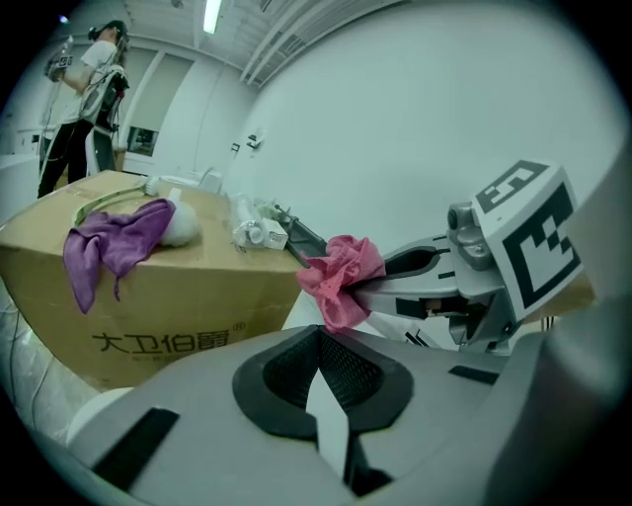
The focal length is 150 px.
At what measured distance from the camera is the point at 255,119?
60.69 inches

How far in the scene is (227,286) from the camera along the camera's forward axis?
0.25 m

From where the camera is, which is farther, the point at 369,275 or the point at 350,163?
the point at 350,163

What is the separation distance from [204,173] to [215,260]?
1807 mm

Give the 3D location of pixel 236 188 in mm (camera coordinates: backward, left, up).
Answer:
(-1387, 837, 673)

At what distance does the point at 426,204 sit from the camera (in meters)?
0.28

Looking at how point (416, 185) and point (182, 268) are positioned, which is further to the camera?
point (416, 185)

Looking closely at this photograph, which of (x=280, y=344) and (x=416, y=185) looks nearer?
(x=280, y=344)

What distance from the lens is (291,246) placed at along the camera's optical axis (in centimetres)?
44.0

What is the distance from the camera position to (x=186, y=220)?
0.22 meters

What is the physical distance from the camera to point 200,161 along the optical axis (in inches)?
90.99

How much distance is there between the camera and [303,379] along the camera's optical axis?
0.08 meters

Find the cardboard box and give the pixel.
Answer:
(169, 297)

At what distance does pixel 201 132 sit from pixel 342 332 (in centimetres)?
386.2

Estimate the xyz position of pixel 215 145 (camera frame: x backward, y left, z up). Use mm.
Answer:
(-2324, 2059, 2186)

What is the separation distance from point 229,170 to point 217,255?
2371mm

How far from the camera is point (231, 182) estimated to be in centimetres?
164.2

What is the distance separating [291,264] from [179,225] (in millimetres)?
257
